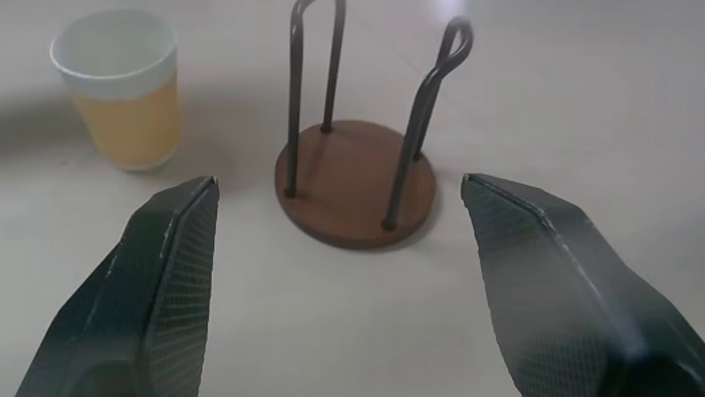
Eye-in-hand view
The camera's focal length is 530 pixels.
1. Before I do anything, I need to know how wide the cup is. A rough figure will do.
66 mm
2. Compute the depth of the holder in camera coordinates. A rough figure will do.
341 mm
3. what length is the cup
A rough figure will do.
102 mm
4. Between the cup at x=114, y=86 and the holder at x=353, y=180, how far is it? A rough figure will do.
156 mm
